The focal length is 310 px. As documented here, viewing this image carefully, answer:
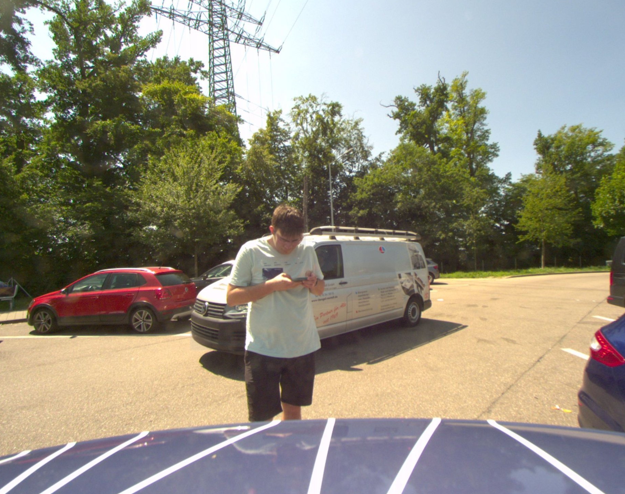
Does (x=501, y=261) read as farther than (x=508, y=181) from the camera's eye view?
No

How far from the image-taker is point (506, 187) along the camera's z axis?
3437 cm

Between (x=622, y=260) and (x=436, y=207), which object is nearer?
(x=622, y=260)

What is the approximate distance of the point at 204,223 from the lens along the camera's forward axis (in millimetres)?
15849

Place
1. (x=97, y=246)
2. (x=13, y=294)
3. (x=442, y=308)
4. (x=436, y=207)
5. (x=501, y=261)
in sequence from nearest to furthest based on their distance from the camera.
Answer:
(x=442, y=308), (x=13, y=294), (x=97, y=246), (x=436, y=207), (x=501, y=261)

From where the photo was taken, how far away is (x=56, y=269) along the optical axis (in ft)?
64.4

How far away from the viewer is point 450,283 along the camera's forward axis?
17.5 m

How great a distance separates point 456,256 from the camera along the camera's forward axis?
97.2ft

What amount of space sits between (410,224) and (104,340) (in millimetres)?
26936

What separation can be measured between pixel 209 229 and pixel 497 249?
31260 millimetres

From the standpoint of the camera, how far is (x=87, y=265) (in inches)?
824

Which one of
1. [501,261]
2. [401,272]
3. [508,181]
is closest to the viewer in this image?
[401,272]

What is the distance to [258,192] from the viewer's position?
85.1 feet

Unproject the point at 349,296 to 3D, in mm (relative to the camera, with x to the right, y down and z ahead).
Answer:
(655, 834, 5192)

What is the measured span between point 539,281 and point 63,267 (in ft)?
93.8

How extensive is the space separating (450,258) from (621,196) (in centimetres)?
1395

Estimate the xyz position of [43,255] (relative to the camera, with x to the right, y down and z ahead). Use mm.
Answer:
(-16511, 576, 20476)

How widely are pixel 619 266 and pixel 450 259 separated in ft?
83.5

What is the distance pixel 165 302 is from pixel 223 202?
39.5 feet

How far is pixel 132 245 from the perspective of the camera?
21676mm

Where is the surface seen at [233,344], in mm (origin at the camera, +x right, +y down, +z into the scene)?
(-462, 587, 1884)

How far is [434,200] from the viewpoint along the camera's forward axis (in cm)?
2730

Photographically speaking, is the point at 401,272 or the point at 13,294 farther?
the point at 13,294
